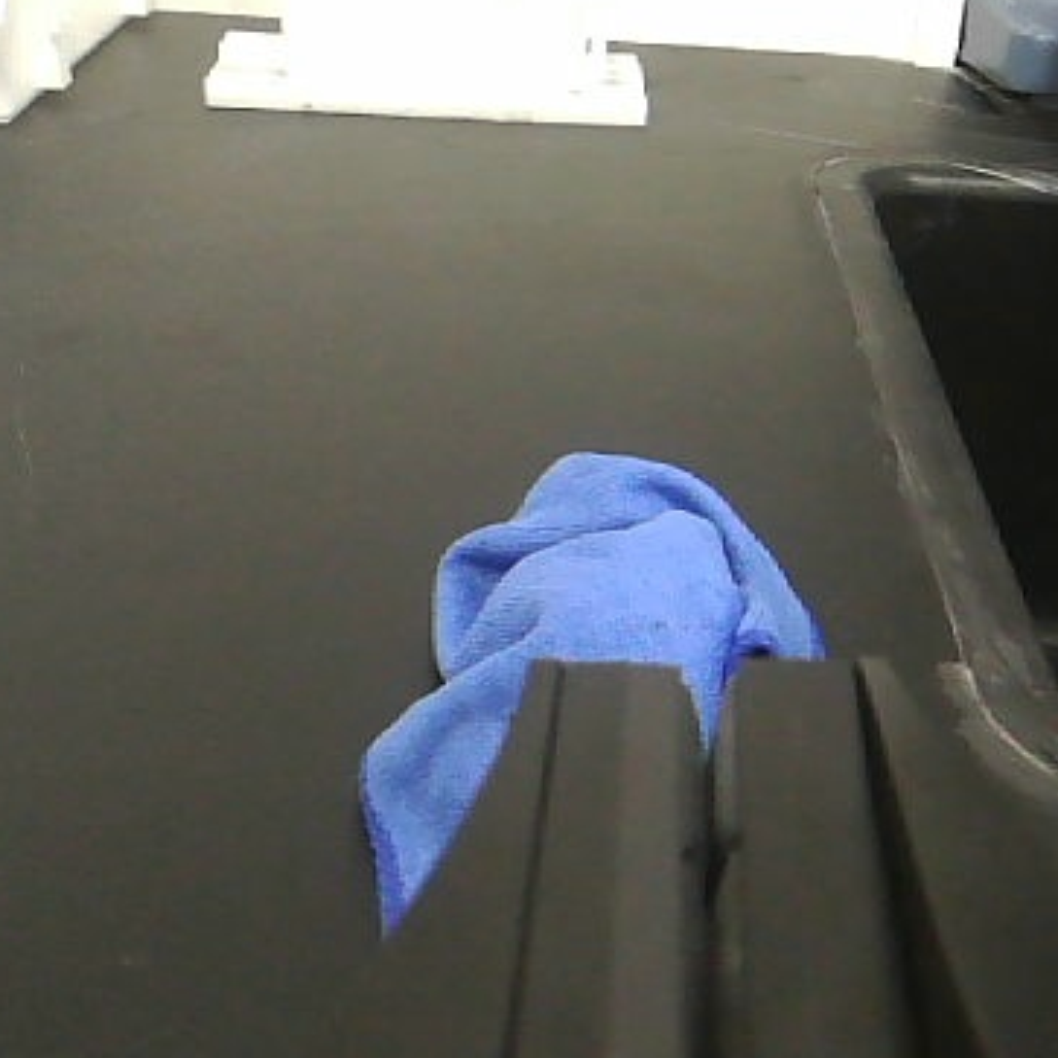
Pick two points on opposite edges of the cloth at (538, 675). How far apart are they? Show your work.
Actual span ≈ 10.4 cm
Opposite edges: (365, 809), (742, 519)
Apparent span = √((742 − 365)² + (809 − 519)²) = 476 px
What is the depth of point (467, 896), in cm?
8.8
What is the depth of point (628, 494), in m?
0.355
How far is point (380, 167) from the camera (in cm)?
66.0
